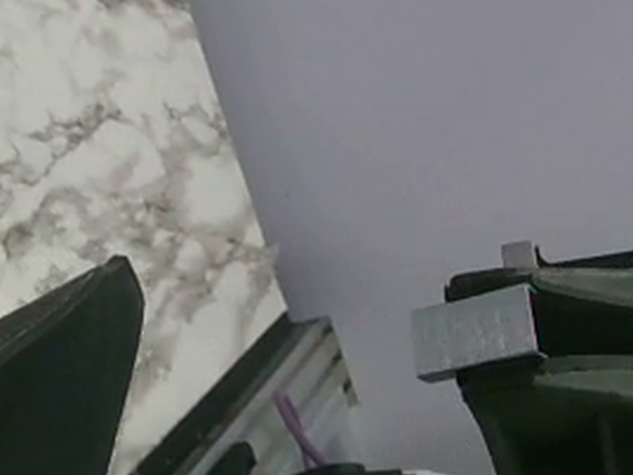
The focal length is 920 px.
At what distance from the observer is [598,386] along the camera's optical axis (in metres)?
0.17

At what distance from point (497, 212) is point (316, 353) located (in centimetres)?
21.0

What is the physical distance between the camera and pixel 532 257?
0.874 feet

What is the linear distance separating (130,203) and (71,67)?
9.7 cm

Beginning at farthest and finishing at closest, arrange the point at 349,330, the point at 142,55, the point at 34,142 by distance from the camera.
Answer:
the point at 349,330 → the point at 142,55 → the point at 34,142

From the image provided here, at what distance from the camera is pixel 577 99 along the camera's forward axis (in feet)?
2.43

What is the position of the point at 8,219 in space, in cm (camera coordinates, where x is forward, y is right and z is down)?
(52.2, -16.6, -1.1)

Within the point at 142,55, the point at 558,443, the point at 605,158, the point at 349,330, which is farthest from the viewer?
the point at 349,330

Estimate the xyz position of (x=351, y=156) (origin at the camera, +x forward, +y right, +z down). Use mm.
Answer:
(814, 32, -72)

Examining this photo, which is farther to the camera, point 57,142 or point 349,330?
point 349,330

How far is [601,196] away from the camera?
75.6 cm

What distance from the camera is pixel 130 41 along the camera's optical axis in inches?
26.68

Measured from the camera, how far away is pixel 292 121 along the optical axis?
819 mm

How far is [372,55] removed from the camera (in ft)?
2.57

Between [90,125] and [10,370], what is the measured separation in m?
0.52

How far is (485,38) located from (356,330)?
29.6 cm

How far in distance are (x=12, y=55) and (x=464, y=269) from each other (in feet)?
1.40

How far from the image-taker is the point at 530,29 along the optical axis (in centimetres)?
73.6

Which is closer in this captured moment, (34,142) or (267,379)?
(34,142)

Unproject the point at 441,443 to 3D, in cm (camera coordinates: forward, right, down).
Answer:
(88.2, 12.0, 19.4)

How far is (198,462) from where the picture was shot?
0.64m

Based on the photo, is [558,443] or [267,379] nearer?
[558,443]

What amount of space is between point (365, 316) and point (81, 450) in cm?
73.8
